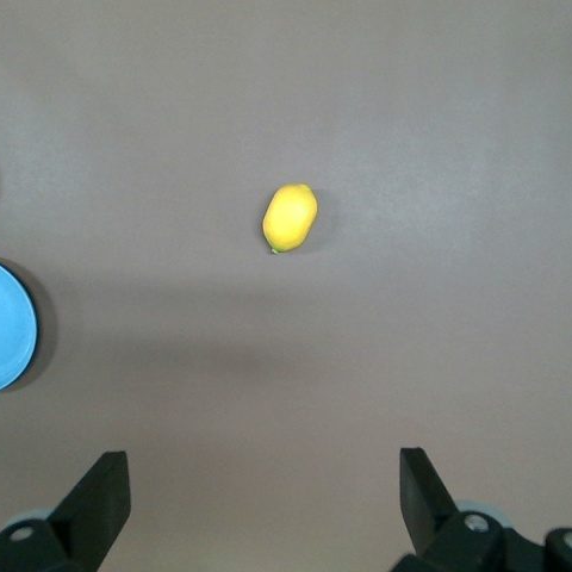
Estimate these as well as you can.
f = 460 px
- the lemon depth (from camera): 0.54 metres
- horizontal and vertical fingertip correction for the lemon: right 0.01 metres, then up 0.10 metres
